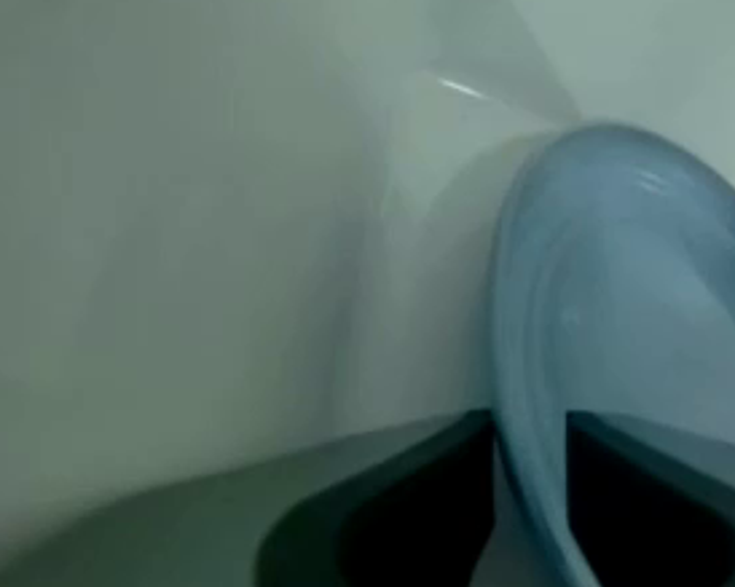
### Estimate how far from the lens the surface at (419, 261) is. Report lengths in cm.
15.2 cm.

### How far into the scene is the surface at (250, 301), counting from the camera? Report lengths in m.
Maybe 0.134 m.

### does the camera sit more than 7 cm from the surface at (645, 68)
Yep

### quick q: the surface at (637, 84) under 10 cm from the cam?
Nope

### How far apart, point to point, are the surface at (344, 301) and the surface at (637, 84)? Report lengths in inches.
That's roughly 7.1 in.

